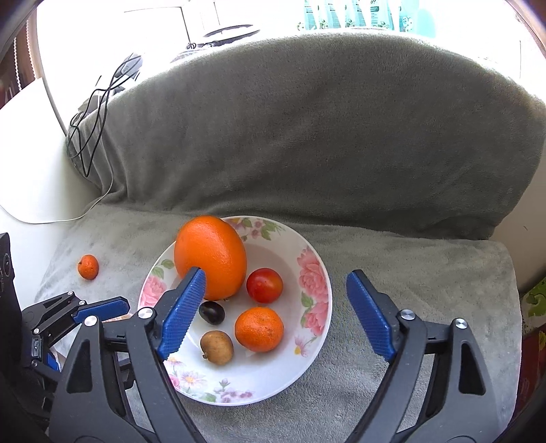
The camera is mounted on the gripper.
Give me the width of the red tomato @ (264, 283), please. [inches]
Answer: 1.2 inches
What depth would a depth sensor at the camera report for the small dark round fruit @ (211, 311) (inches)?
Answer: 6.3 inches
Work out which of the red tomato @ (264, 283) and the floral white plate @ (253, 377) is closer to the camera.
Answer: The floral white plate
